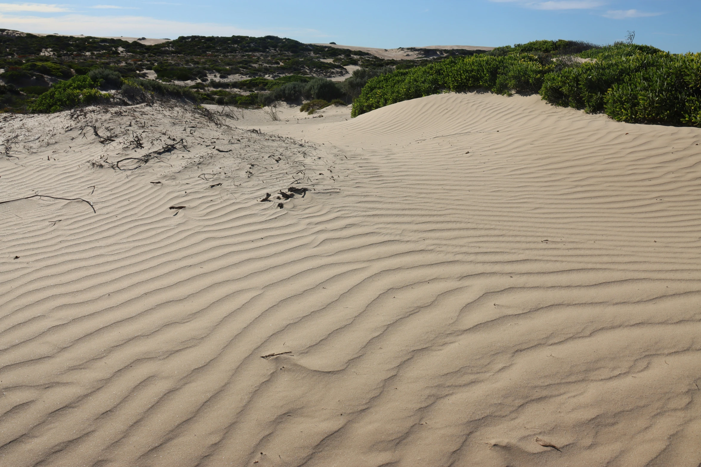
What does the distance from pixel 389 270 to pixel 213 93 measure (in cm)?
2241

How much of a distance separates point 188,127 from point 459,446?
7.12 metres

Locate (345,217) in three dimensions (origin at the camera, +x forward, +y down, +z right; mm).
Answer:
(3922, -161, -48)

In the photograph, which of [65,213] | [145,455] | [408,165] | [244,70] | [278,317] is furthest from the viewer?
[244,70]

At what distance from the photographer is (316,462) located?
1728 mm

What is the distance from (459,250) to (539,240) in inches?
31.8

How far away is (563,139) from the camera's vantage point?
6.45 m

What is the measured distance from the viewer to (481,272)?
3012 mm

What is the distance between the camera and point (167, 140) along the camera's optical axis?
640 centimetres

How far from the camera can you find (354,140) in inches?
329

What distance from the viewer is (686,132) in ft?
19.0

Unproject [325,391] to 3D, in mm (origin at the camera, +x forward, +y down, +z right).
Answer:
(2051, 813, -129)

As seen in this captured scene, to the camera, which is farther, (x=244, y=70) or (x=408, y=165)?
(x=244, y=70)

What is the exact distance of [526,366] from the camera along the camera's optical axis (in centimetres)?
215

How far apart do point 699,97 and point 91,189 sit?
8.85 meters

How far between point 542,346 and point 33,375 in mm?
2813

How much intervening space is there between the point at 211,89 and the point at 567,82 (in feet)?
77.1

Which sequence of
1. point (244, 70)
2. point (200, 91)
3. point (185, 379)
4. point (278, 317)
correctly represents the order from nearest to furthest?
point (185, 379)
point (278, 317)
point (200, 91)
point (244, 70)

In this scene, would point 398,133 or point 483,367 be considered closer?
point 483,367

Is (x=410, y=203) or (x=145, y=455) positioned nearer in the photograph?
(x=145, y=455)

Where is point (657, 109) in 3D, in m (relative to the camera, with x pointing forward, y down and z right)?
(6.36, -1.98, 4.89)

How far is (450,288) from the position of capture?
2814mm

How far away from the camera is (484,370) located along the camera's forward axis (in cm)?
214
